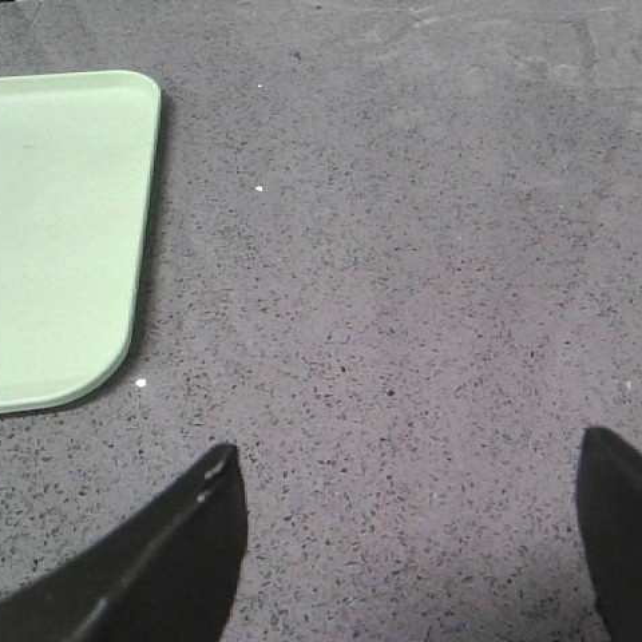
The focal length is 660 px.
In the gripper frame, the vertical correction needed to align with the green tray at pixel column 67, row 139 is 2.1 centimeters up.
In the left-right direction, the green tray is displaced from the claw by 22.2 centimeters left.
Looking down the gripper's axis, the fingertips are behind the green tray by 33.9 centimeters.
